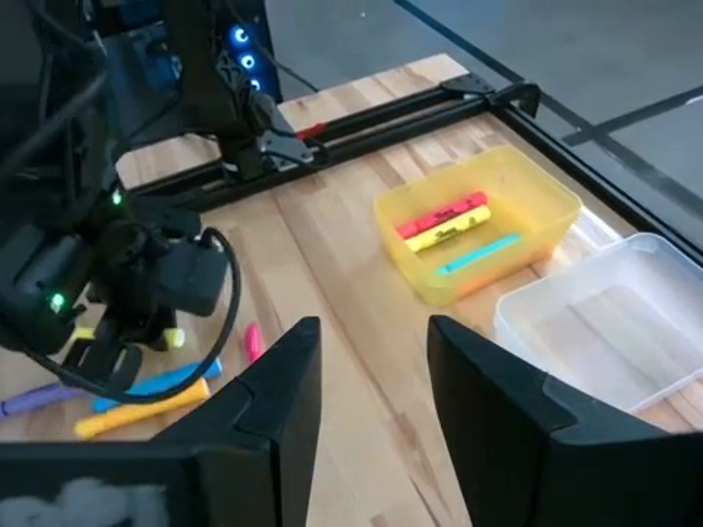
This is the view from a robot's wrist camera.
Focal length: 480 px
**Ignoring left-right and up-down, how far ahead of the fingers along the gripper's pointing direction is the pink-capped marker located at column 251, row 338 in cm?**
32.5

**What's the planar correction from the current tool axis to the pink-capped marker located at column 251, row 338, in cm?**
9.8 to the left, then 18.6 down

